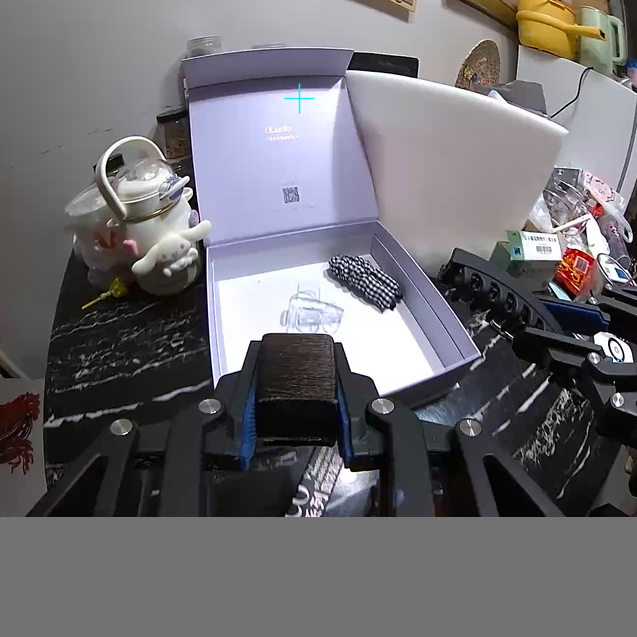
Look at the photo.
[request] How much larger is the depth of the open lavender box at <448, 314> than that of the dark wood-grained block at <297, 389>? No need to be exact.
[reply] 181 mm
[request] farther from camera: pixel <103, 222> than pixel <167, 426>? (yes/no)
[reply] yes
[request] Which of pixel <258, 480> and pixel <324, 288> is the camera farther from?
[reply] pixel <324, 288>
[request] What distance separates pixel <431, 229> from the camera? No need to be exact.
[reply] 357 mm
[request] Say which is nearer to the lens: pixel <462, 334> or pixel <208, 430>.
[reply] pixel <208, 430>
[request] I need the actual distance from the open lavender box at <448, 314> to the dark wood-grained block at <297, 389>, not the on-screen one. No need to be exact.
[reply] 226 mm
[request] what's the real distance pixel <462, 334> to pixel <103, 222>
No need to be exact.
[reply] 405 mm
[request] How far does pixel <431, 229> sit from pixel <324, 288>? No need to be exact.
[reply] 157 mm
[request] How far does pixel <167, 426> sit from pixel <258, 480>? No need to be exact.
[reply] 175 mm
